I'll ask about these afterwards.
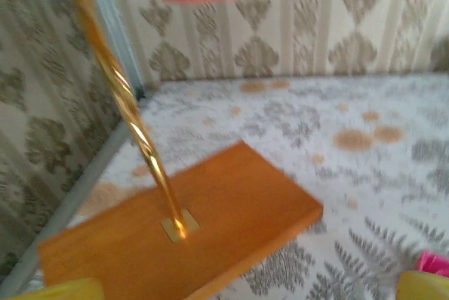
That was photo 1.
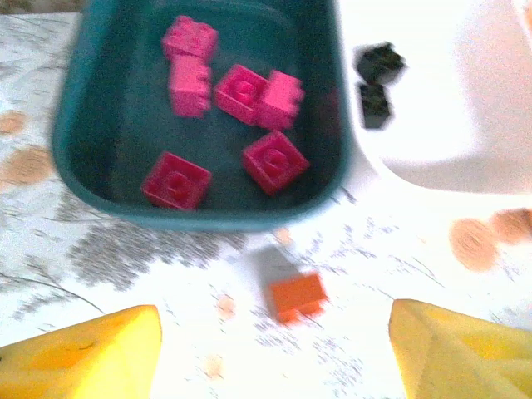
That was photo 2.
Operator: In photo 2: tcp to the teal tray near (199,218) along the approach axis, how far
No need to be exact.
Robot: Approx. 71 millimeters.
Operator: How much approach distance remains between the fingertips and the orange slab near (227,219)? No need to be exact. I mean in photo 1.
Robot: Estimated 137 millimeters.
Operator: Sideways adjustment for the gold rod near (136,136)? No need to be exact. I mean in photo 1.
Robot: For the gold rod near (136,136): 70 millimeters left.
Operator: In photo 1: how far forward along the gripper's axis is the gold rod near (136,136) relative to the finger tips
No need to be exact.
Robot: I'd say 111 millimeters.
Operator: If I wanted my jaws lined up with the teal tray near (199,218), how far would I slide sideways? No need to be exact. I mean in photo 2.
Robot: It's 37 millimeters left.
